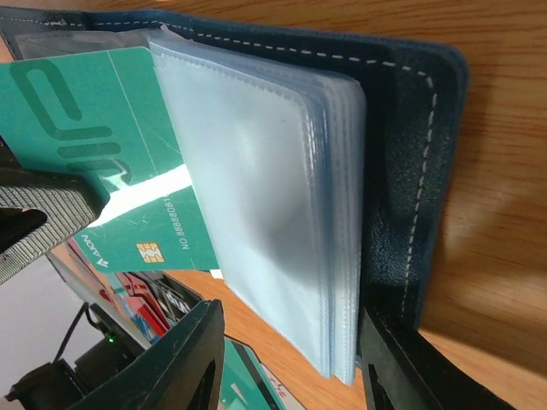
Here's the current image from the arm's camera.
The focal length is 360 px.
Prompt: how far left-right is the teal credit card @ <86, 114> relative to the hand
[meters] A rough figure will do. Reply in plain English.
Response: The left/right displacement of the teal credit card @ <86, 114> relative to the tool tip is 0.06 meters left.

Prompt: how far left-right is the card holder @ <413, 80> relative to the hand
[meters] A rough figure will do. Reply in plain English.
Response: The left/right displacement of the card holder @ <413, 80> relative to the tool tip is 0.02 meters right.

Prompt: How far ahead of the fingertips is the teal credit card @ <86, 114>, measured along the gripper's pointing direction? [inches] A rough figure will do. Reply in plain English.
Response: The along-axis distance from the fingertips to the teal credit card @ <86, 114> works out to 1 inch.

